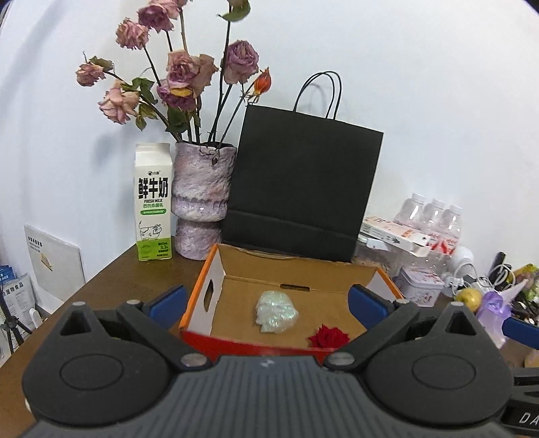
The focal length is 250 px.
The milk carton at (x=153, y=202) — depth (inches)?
roughly 17.7 in

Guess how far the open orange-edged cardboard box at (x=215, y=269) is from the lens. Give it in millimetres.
roughly 426 mm

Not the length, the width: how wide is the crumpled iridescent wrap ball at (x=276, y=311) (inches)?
roughly 2.4 in

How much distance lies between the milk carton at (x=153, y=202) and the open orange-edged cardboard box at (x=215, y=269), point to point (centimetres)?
roughly 17.9 cm

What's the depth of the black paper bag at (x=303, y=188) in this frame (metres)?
roughly 0.454 m

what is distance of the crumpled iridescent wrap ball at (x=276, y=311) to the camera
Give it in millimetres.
roughly 339 mm

